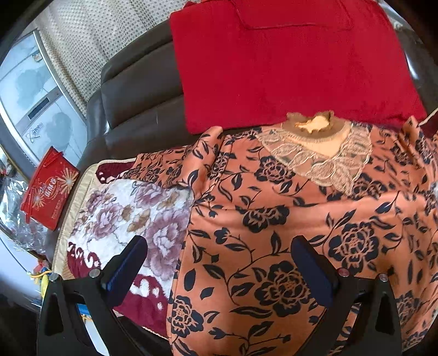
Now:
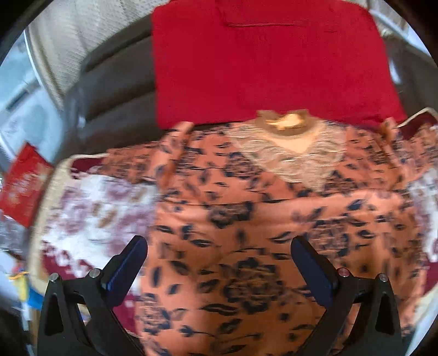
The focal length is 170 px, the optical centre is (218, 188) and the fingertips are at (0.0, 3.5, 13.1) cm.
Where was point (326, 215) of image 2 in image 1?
[356, 219]
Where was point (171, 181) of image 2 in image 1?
[205, 186]
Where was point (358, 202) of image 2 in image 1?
[386, 205]
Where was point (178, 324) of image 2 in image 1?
[209, 326]
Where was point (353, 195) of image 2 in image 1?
[381, 197]
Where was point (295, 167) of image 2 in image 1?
[325, 171]
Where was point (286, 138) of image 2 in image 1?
[315, 141]
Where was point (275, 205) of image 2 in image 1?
[307, 209]
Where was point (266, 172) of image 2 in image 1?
[297, 176]
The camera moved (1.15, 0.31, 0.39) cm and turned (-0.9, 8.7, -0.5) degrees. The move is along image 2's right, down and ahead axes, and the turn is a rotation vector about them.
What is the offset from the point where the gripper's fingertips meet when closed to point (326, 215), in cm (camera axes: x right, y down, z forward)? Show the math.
Match in image 1: (356, 219)
Lens distortion: too large to triangulate
Depth ≈ 19.4 cm
Right of the camera ≈ 14.7 cm
Down from the camera ≈ 3.7 cm
From the fingertips = (right, down, depth) - fingertips = (14.7, 3.7, 19.4) - (0.0, 3.5, 13.1) = (14.7, 0.2, 6.3) cm
Between the fingers? no
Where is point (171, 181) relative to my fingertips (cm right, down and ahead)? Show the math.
Match in image 1: (205, 186)
Lens distortion: small
With the camera's turn undone = (205, 186) rotated by (0.9, -8.7, 0.5) degrees = (179, 183)
Parallax in x = 179 - 171 = 8 px, too small to triangulate
Depth ≈ 28.1 cm
Right of the camera ≈ -8.0 cm
Down from the camera ≈ -1.2 cm
From the fingertips = (right, down, depth) - fingertips = (-8.0, -1.2, 28.1) - (0.0, 3.5, 13.1) = (-8.0, -4.7, 15.0) cm
Between the fingers? no
